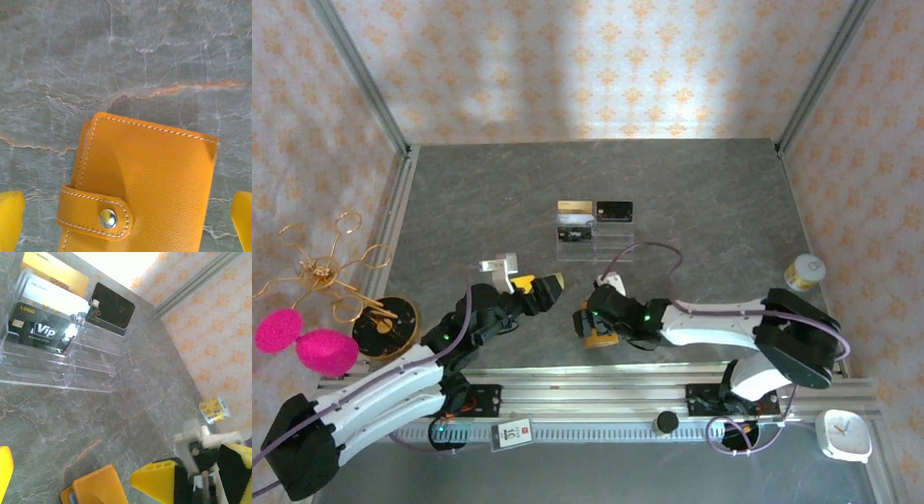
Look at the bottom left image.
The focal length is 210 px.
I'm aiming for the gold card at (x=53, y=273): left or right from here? Left.
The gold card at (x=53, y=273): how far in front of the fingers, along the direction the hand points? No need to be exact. 8 inches.
